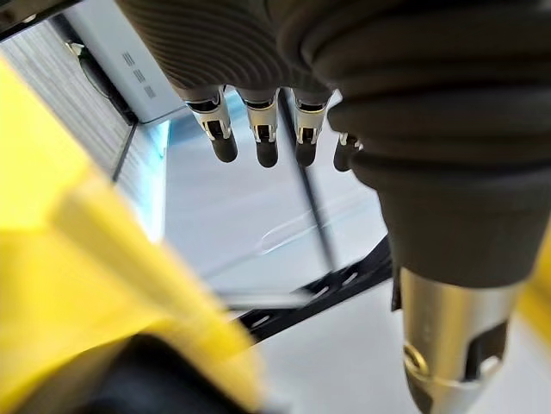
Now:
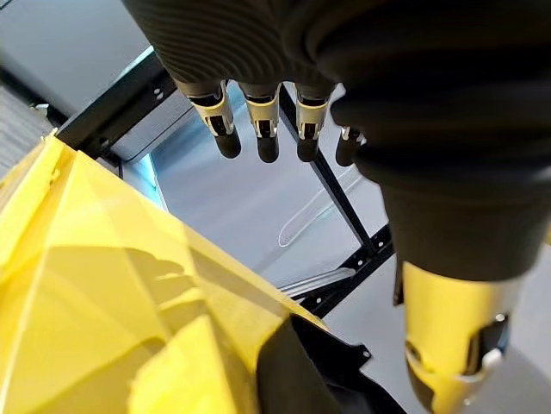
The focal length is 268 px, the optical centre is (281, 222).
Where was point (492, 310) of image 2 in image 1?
on the gripper
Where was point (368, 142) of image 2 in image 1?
on the gripper
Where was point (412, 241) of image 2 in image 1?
on the gripper
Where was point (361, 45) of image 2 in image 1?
on the gripper
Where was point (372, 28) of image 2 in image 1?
on the gripper
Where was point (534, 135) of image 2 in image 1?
on the gripper
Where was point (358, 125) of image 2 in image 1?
on the gripper
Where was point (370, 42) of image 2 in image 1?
on the gripper
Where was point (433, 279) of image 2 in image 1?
on the gripper
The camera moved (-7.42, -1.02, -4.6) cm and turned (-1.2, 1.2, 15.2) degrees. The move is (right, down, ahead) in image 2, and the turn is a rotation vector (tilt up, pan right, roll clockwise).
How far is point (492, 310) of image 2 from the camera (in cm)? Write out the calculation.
Same point in image 1: it moves with the camera, so can't triangulate
Depth ~ 6.0 cm
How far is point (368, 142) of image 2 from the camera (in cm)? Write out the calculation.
Same point in image 1: it moves with the camera, so can't triangulate
Depth ~ 6.2 cm
